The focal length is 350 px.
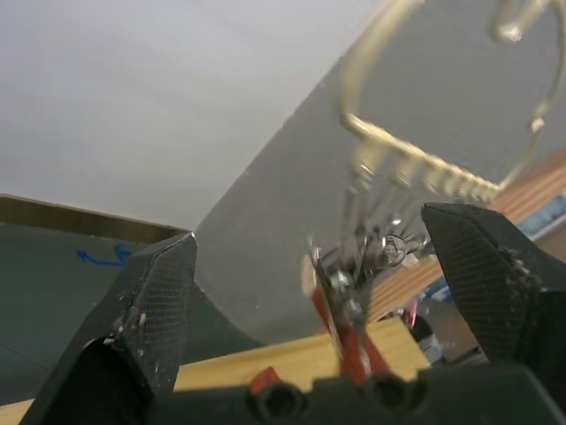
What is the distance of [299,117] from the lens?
3.309ft

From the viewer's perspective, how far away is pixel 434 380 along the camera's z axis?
5.4 centimetres

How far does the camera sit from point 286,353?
39.3 centimetres

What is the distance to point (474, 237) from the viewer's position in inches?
3.10

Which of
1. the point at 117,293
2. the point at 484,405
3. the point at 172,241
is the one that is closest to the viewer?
the point at 484,405

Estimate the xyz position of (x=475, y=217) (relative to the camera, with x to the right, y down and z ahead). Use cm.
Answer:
(4.5, 0.1, 8.3)

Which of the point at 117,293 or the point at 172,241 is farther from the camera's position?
the point at 172,241

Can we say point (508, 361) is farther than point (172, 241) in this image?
No

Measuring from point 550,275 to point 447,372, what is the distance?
27mm

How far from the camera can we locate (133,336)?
0.064 metres

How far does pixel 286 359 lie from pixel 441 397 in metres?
0.366

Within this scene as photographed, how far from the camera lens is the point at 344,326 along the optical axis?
0.119 meters

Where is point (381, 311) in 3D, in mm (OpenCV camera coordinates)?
(154, 160, 562)

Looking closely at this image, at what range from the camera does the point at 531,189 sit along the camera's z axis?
0.462 metres

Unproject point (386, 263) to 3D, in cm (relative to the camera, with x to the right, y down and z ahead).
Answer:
(4.0, 2.0, 13.8)

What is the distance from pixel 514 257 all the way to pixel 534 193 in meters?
0.485

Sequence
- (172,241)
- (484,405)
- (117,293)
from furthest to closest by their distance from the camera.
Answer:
(172,241), (117,293), (484,405)

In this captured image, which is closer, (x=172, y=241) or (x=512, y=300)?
(x=512, y=300)

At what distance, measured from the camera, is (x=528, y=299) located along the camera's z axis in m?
0.063

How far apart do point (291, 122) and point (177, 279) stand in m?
0.973

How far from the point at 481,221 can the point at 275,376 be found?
33.7cm

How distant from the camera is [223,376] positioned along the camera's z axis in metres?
0.331

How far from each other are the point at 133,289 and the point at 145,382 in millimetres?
18
